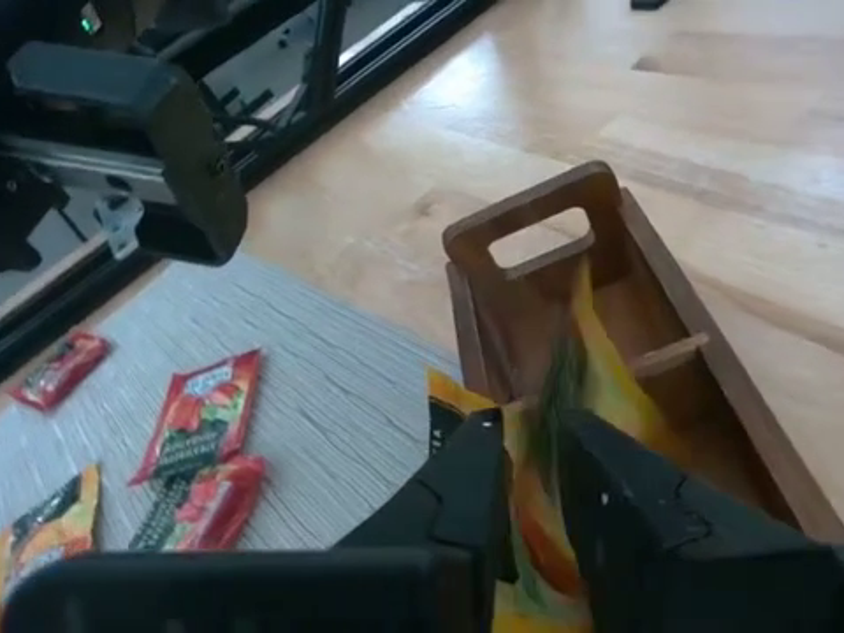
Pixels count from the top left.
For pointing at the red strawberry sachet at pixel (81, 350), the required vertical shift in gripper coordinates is down.
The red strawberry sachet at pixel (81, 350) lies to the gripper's left.
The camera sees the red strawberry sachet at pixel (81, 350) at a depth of 41.9 cm.
